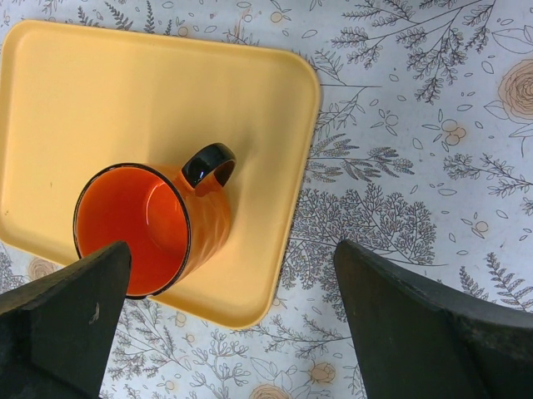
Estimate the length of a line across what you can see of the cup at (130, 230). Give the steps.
Actual span ≈ 11.2 cm
Edges: (74, 242), (229, 210)
Span in pixels = √((229 - 74)² + (242 - 210)²) = 158 px
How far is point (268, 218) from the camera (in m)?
0.288
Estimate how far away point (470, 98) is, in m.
0.237
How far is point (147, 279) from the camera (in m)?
0.249
